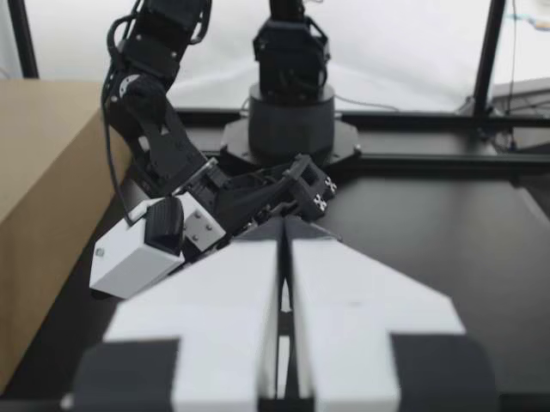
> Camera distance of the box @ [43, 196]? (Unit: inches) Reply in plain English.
Looking through the camera, the box @ [43, 196] is about 19.2 inches away.
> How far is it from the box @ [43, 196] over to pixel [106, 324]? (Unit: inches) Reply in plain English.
As the crow flies, the box @ [43, 196] to pixel [106, 324] is 5.0 inches.
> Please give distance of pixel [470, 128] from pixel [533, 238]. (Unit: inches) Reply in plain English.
In the real scene, pixel [470, 128] and pixel [533, 238] are separated by 12.0 inches, point to point.
